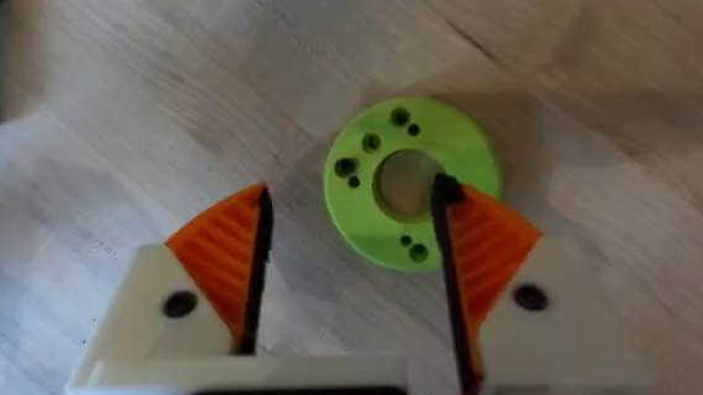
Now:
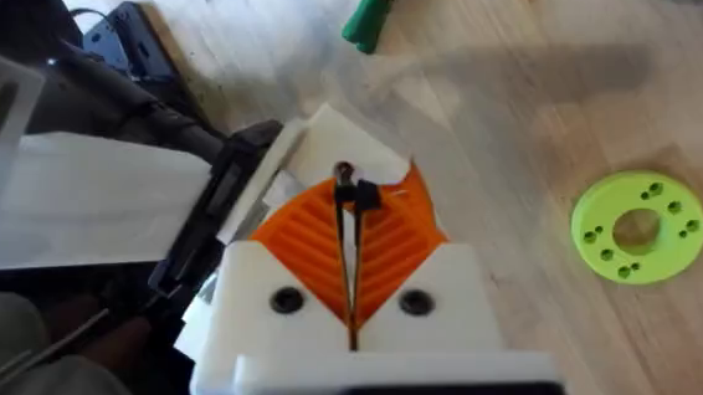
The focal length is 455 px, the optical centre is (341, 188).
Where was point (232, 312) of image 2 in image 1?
on the gripper
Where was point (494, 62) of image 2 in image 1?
[130, 73]
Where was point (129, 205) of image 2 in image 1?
out of view
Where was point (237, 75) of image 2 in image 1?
out of view
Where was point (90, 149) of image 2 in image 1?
out of view
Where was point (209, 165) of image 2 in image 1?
out of view
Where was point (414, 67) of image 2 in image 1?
[48, 119]
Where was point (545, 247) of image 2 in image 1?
[297, 276]
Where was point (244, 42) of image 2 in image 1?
out of view
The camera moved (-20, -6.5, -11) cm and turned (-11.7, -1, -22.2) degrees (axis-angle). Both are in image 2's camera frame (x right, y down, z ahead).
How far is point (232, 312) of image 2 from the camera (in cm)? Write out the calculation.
Match in image 1: it moves with the camera, so can't triangulate
Depth ≈ 12.5 cm
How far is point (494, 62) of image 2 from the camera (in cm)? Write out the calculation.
Match in image 1: (130, 73)
Lens distortion: small
Corrected for the turn = (130, 73) rotated by (11.7, 1, 22.2) degrees = (203, -108)
Disparity in x = 203 − 494 = -291 px
Pixels from centre = 203 − 341 = -138 px
Depth = (focal length × move right − pixels from centre × move ahead) ÷ disparity = (455 × (-20) − (-138) × (-11)) ÷ (-291) = (-9100 − 1518) ÷ (-291) = -10618 ÷ (-291) = 36.5 cm
